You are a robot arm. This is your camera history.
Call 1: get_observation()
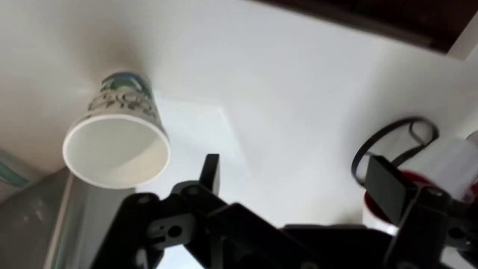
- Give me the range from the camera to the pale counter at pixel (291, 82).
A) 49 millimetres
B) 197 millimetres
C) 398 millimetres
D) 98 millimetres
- C)
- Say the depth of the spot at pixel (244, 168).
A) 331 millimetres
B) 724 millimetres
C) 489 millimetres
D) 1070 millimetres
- C)
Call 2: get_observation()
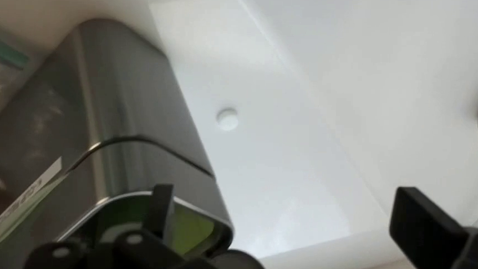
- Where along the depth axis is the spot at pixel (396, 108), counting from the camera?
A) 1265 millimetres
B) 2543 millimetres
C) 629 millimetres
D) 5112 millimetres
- C)
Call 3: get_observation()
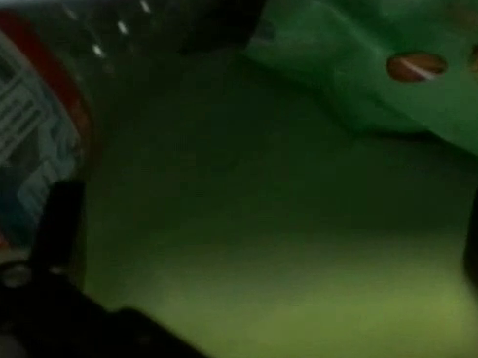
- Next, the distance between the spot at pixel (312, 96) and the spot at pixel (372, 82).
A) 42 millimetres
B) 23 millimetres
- B)
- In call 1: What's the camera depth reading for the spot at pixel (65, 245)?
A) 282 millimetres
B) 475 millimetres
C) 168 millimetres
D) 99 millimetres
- A)
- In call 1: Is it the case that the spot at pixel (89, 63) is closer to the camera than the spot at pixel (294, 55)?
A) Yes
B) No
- A)
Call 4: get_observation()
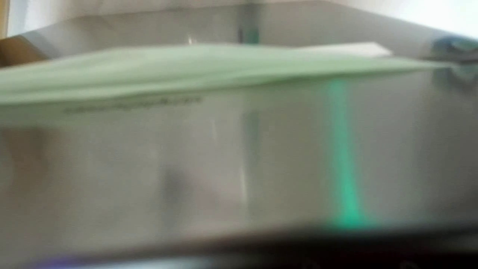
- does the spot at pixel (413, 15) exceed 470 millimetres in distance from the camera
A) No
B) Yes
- A)
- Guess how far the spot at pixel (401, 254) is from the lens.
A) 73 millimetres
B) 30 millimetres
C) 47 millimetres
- A)
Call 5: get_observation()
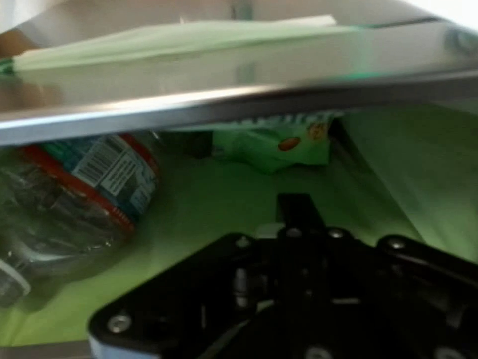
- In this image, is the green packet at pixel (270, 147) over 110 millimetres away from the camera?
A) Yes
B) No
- A)
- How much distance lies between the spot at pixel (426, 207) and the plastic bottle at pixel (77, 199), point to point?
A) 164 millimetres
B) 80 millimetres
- A)
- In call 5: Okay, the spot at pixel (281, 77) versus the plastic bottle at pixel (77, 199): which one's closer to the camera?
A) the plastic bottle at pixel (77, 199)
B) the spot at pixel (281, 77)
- B)
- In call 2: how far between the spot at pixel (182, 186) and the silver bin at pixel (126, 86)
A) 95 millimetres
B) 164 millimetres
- A)
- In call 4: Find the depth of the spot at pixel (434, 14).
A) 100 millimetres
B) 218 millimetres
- B)
